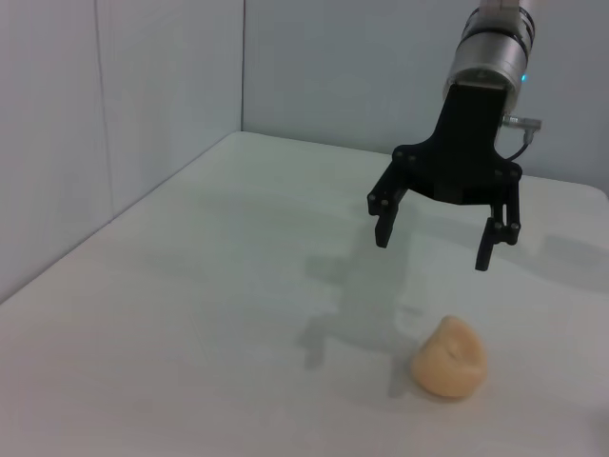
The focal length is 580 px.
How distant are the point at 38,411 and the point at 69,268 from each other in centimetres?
18.7

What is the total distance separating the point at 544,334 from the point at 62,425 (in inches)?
16.32

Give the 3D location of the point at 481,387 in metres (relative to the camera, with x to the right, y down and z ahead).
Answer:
(0.146, 0.126, 0.467)

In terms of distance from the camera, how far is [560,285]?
2.045 ft

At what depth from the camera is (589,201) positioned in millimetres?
837

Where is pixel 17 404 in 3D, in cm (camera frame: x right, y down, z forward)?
(-19.6, 12.1, 41.0)

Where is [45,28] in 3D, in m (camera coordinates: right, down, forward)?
(-0.210, -0.168, 0.485)

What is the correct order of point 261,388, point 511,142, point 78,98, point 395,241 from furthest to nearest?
point 511,142 → point 395,241 → point 78,98 → point 261,388

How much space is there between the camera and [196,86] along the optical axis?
30.70 inches

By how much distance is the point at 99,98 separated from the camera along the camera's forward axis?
57.9cm

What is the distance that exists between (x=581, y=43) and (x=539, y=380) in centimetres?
53.8

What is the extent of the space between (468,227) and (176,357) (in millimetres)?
421

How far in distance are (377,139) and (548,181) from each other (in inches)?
10.56

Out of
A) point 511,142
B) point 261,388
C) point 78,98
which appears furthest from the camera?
point 511,142

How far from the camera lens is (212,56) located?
0.81 m

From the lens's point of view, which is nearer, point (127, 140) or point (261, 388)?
point (261, 388)

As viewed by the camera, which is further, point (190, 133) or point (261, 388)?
point (190, 133)

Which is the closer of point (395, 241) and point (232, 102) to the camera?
point (395, 241)

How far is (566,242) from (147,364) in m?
0.52

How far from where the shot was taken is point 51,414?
40.4cm

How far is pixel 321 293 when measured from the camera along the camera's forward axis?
56.5 centimetres

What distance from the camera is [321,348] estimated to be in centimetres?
49.2

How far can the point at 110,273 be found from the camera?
565 mm
